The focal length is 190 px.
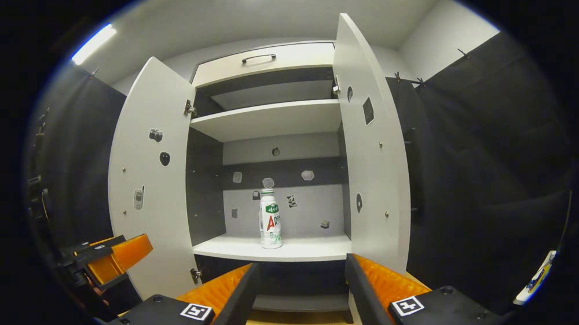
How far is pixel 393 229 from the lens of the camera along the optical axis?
17.7cm

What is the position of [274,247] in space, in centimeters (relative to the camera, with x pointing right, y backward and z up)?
(-5.0, -51.6, -29.5)

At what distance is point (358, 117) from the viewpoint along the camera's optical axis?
1.032 feet

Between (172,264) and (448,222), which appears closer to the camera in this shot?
(172,264)

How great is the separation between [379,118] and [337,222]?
612 millimetres

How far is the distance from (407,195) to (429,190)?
0.934 metres

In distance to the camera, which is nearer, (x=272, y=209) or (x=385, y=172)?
(x=385, y=172)

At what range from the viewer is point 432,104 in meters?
0.852

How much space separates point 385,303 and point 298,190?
70.4 centimetres

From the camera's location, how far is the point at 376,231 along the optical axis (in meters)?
0.237

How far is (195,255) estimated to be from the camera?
17.92 inches

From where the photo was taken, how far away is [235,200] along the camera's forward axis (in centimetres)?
77.7

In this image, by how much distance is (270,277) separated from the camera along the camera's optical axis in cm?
62.1

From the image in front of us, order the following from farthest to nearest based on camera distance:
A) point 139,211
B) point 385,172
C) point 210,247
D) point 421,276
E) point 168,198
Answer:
1. point 421,276
2. point 210,247
3. point 168,198
4. point 139,211
5. point 385,172

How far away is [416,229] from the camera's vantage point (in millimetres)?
794

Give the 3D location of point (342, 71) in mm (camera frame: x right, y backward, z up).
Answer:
(124, -389, 253)

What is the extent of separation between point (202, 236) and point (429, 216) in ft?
3.684

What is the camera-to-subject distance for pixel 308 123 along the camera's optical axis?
2.124 ft

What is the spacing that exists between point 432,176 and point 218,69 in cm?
117.8

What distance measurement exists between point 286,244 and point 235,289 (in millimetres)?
508

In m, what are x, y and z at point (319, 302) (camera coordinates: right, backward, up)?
(0.093, -0.423, -0.502)

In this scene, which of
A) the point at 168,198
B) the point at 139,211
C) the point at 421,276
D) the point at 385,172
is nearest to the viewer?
the point at 385,172

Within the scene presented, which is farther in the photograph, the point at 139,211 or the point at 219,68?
the point at 219,68
